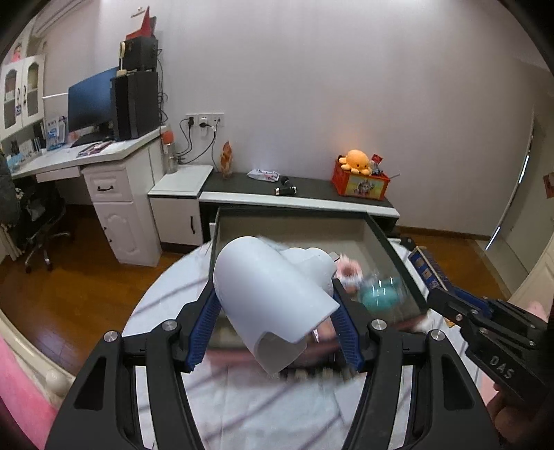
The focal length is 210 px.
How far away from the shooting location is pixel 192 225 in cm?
114.4

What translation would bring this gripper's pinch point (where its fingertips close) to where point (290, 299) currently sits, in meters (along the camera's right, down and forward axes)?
(0.007, -0.009, -0.057)

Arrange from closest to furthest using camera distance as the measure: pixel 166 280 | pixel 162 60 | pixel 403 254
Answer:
pixel 166 280, pixel 403 254, pixel 162 60

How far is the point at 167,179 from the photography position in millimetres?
1129

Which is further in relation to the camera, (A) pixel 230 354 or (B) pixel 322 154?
(B) pixel 322 154

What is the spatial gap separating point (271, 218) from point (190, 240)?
38.69 inches

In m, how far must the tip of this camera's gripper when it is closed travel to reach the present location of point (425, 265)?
0.131

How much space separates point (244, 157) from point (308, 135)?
431mm

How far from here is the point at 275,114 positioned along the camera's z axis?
114.1 centimetres

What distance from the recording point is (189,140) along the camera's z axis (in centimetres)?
119.7

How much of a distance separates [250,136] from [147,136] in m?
0.615

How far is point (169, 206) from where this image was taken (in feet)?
3.479

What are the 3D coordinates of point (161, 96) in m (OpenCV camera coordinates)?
(-0.685, -0.815, 1.003)

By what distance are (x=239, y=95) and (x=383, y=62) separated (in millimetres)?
941

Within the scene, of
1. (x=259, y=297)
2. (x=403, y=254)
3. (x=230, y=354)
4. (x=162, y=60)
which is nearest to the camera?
(x=259, y=297)

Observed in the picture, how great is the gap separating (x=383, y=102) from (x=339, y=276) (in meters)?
1.328

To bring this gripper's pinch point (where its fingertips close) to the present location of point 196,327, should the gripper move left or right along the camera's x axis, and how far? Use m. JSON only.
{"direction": "left", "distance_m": 0.029}

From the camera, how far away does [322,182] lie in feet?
4.428

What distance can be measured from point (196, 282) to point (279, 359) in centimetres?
22.3

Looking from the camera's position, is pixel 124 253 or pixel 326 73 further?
pixel 124 253

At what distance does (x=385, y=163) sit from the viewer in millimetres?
1328

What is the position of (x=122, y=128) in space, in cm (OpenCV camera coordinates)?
(-76.9, -51.2, 81.3)

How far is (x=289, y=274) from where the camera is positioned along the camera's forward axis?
0.082 meters

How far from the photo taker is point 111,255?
115.9cm

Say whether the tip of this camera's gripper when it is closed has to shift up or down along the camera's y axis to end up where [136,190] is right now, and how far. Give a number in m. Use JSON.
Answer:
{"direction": "up", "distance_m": 0.220}

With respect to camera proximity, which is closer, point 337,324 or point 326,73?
point 337,324

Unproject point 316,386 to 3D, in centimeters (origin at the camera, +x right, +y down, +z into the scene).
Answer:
(5.0, 17.7, 18.7)
